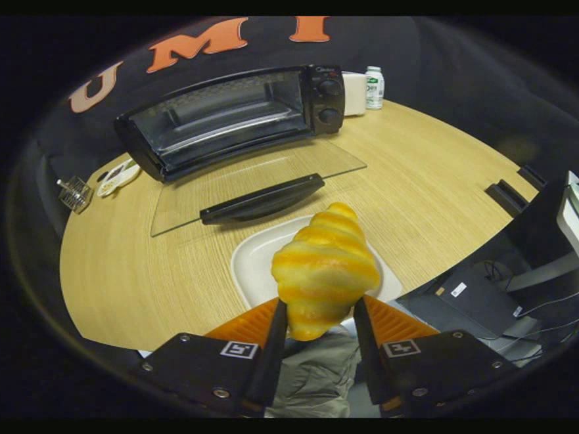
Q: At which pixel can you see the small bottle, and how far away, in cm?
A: (374, 87), 47.9 cm
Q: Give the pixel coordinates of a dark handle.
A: (262, 201)
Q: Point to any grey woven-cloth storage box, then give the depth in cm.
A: The camera can't see the grey woven-cloth storage box from here.
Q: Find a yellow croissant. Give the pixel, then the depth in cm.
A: (324, 270), 11.8 cm
